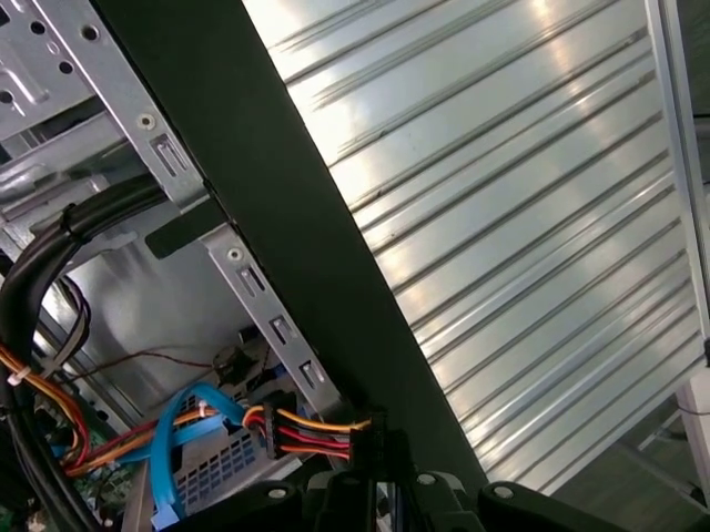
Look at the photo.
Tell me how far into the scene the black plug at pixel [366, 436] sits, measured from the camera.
About 15.1 cm.

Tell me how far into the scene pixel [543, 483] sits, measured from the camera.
About 49.6 cm.

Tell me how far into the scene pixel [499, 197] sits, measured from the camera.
About 38.6 cm.

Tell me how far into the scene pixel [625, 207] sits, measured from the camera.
About 44.1 cm.

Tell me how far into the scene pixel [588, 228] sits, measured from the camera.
About 43.1 cm.

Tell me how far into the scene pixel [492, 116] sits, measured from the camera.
About 36.3 cm.

